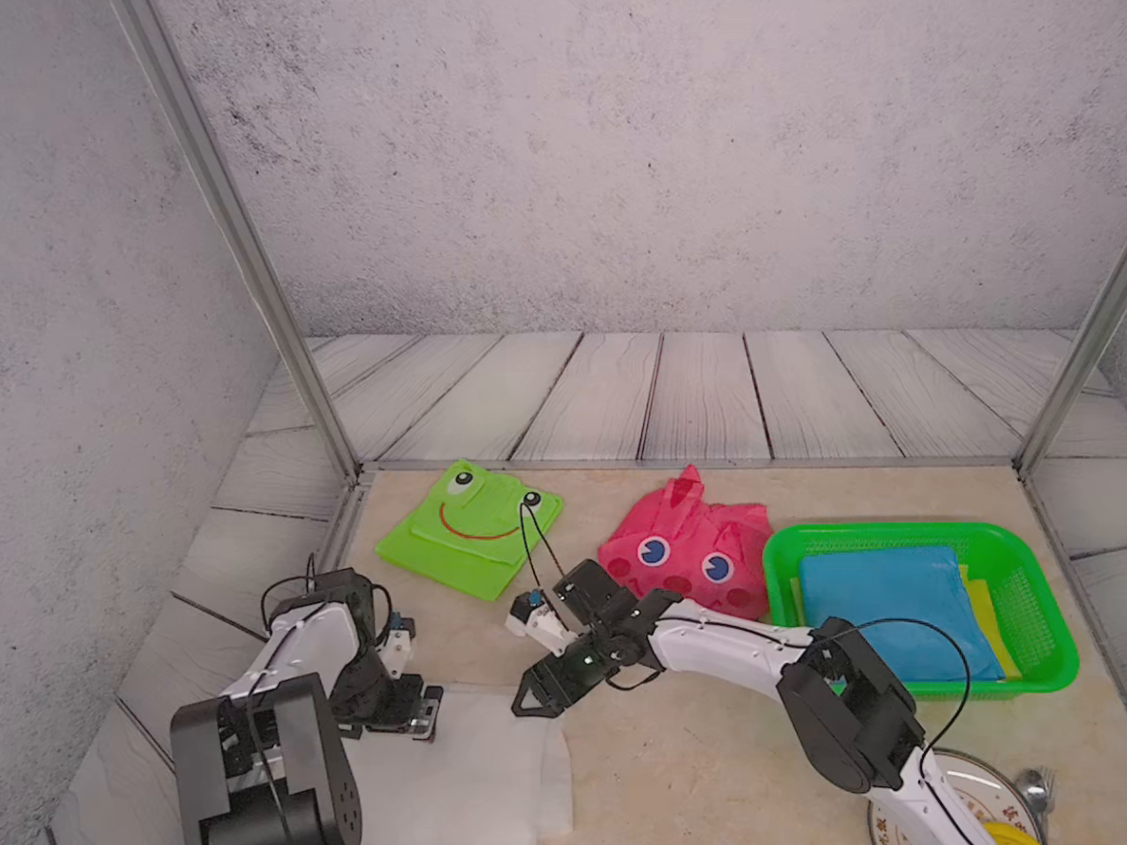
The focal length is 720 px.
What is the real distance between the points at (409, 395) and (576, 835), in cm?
72.5
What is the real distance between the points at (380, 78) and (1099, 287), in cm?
98.4
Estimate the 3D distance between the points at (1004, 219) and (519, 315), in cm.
67.8
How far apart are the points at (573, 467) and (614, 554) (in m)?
0.23
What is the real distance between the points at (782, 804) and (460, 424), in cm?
77.5
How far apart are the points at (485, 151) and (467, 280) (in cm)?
18.1
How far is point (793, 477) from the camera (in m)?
1.23
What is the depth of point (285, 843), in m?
0.46
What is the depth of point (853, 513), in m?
1.17
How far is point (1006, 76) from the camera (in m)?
0.82
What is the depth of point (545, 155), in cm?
89.0
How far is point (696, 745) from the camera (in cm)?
91.7
